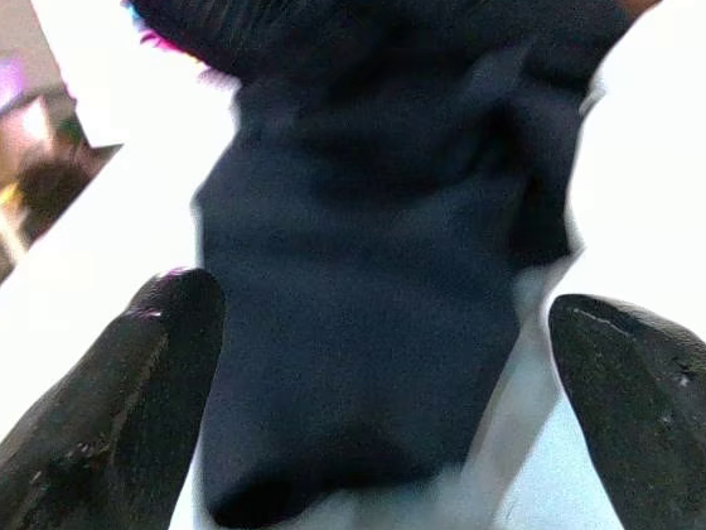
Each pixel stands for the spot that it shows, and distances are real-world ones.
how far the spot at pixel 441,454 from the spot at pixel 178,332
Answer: approximately 2.8 inches
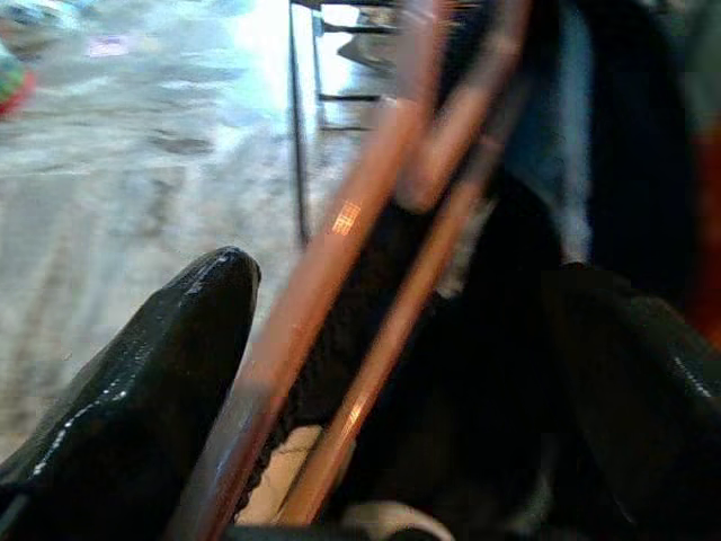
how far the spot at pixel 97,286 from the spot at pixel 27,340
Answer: approximately 6.1 inches
